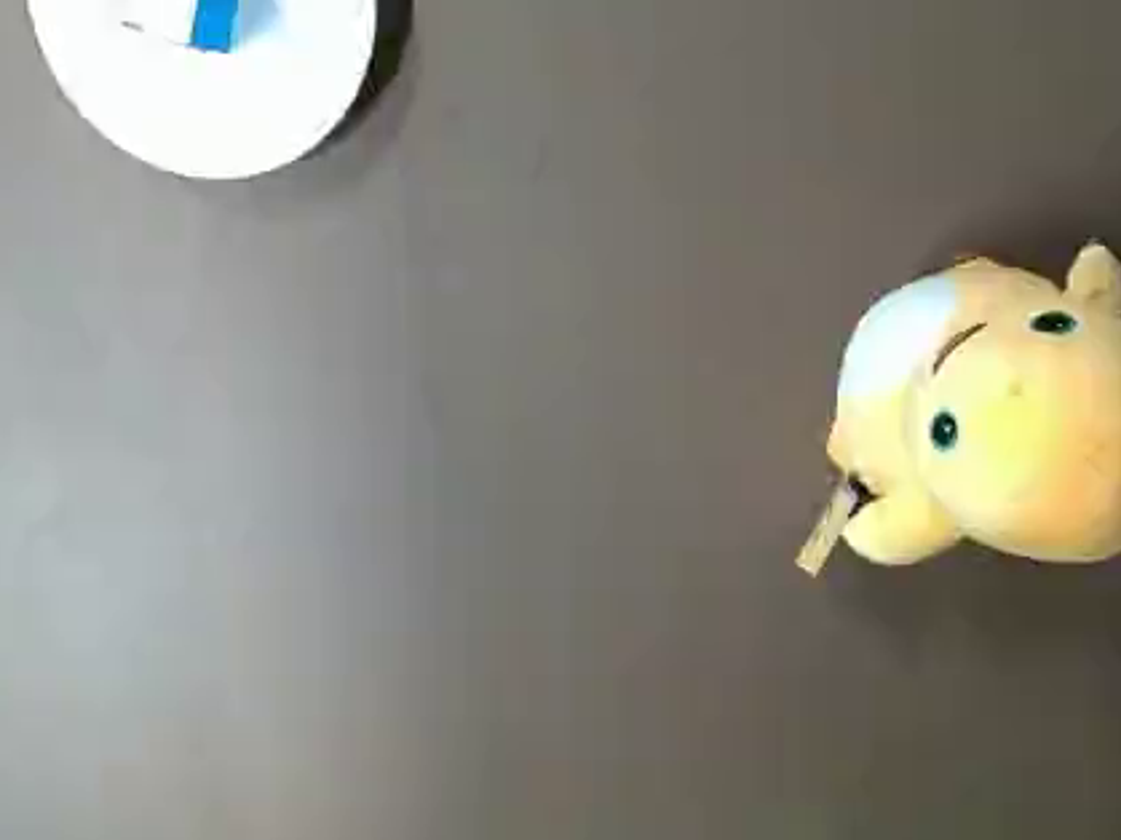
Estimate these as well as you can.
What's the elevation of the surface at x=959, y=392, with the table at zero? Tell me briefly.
It's 0.200 meters up.

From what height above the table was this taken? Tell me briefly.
The camera is at 0.618 meters.

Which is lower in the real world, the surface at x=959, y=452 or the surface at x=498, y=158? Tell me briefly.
The surface at x=498, y=158 is lower.

